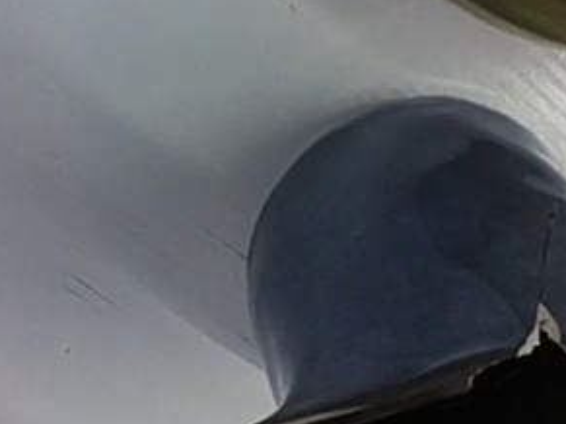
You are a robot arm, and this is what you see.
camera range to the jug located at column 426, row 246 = 11.9 centimeters
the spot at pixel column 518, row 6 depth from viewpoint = 14.4 centimeters
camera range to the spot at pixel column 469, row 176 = 13.7 centimeters
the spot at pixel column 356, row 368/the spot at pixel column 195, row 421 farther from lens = The spot at pixel column 195, row 421
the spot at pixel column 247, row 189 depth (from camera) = 17.3 centimeters
